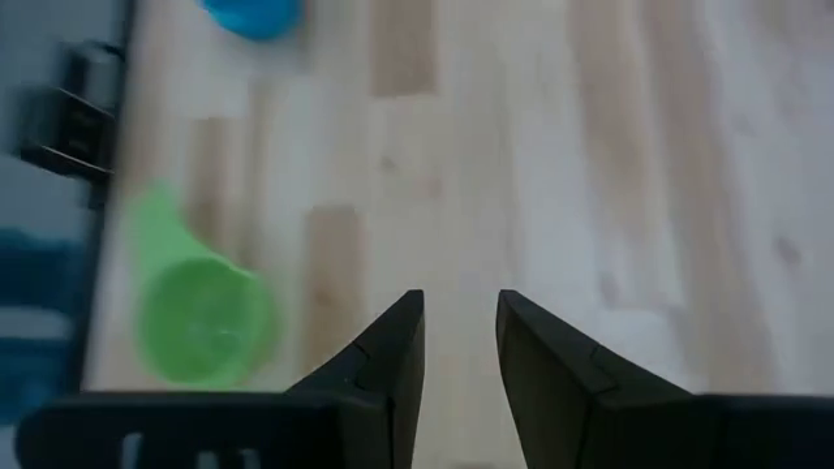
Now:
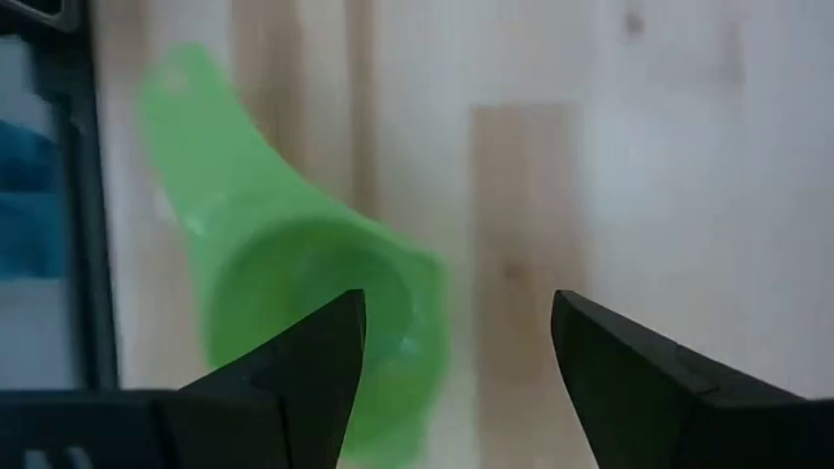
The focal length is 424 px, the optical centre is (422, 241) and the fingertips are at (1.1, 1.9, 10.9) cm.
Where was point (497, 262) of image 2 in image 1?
[313, 292]
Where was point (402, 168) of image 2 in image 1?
[268, 246]
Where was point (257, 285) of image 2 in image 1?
[169, 304]
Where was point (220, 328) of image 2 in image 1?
[146, 335]
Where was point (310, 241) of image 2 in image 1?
[204, 280]
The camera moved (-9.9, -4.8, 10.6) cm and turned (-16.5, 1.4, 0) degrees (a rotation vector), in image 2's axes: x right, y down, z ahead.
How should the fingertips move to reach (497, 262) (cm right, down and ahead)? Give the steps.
In image 1: (313, 292)
Lens distortion: small
Corrected for the turn = (313, 292) rotated by (16.5, -1.4, 0) degrees = (301, 169)
Disparity in x = 301 − 497 = -196 px
Pixels from centre = 301 − 422 = -121 px
Depth = (focal length × move right − pixels from centre × move ahead) / disparity = (424 × (-9.9) − (-121) × 10.6) / (-196) = (-4197.6 − (-1282.6)) / (-196) = -2915 / (-196) = 14.9 cm
Right of the camera = (x − centre x) × depth / focal length = (497 − 422) × 14.9 / 424 = 2.6 cm
Down from the camera = (y − centre y) × depth / focal length = (262 − 241) × 14.9 / 424 = 0.7 cm
Offset = (right, down, depth) − fingertips = (2.6, 0.7, 14.9) − (1.1, 1.9, 10.9) = (1.5, -1.2, 4.0) cm
Would closing now pinch that exact spot? no
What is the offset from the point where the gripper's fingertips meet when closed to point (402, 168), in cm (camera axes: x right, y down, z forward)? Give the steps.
In image 1: (268, 246)
Lens distortion: small
Corrected for the turn = (268, 246) rotated by (16.5, -1.4, 0) degrees = (250, 120)
Disparity in x = 250 − 402 = -152 px
Pixels from centre = 250 − 422 = -172 px
Depth = (focal length × move right − pixels from centre × move ahead) / disparity = (424 × (-9.9) − (-172) × 10.6) / (-152) = (-4197.6 − (-1823.2)) / (-152) = -2374.4 / (-152) = 15.6 cm
Right of the camera = (x − centre x) × depth / focal length = (402 − 422) × 15.6 / 424 = -0.7 cm
Down from the camera = (y − centre y) × depth / focal length = (168 − 241) × 15.6 / 424 = -2.7 cm
Offset = (right, down, depth) − fingertips = (-0.7, -2.7, 15.6) − (1.1, 1.9, 10.9) = (-1.8, -4.6, 4.7) cm
Would closing now pinch that exact spot? no
